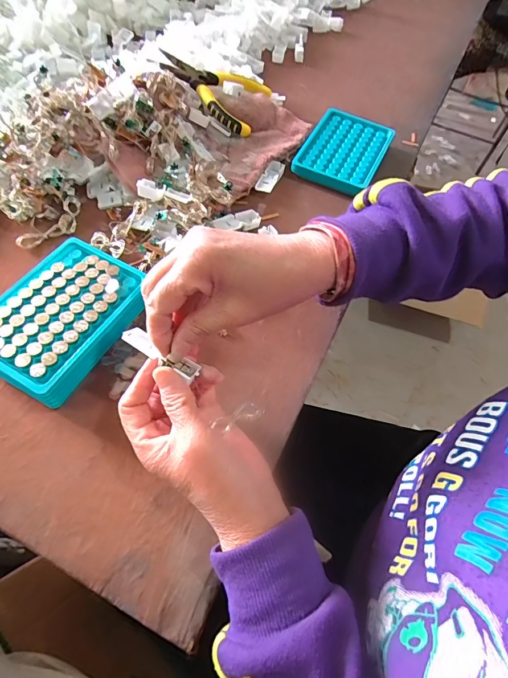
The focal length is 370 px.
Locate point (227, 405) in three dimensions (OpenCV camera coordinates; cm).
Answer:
(-2.2, 5.5, 30.5)

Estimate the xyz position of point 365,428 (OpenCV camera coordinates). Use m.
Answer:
(0.157, 0.126, 0.520)

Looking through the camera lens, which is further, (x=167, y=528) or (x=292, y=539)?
(x=167, y=528)

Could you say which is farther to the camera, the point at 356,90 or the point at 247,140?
the point at 356,90

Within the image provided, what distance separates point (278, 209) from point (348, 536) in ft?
1.368

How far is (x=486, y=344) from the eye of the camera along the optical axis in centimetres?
117.5

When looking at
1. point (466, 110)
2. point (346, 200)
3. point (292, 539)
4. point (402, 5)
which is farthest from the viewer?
point (466, 110)

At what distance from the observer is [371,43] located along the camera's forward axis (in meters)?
0.630

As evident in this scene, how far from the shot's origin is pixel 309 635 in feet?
0.661

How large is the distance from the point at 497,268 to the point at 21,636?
609 mm

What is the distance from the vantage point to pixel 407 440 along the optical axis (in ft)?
1.638

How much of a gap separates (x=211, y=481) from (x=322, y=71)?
0.633m

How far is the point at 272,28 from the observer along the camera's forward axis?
60.9cm

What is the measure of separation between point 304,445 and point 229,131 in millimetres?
435

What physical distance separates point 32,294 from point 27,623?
1.293ft

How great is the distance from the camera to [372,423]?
524 mm

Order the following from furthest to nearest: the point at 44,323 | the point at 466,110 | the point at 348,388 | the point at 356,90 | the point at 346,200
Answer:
the point at 466,110 > the point at 348,388 > the point at 356,90 > the point at 346,200 > the point at 44,323

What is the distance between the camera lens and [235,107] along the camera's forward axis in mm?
478

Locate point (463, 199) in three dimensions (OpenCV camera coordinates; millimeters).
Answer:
(152, -101, 267)

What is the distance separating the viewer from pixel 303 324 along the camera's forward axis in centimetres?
35.3

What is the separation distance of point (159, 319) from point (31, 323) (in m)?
0.138

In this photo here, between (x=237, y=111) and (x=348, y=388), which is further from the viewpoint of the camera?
(x=348, y=388)

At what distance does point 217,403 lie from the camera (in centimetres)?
29.3
